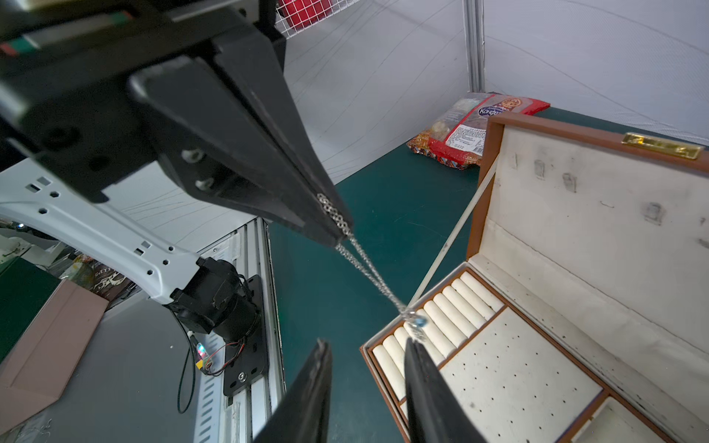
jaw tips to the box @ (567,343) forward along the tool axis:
100 mm
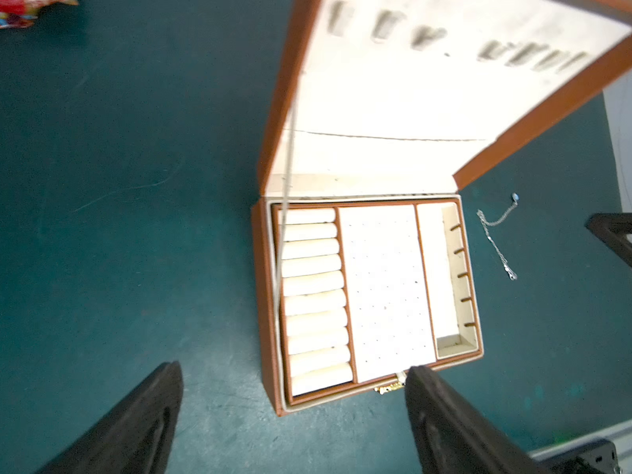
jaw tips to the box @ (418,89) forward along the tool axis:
141 mm
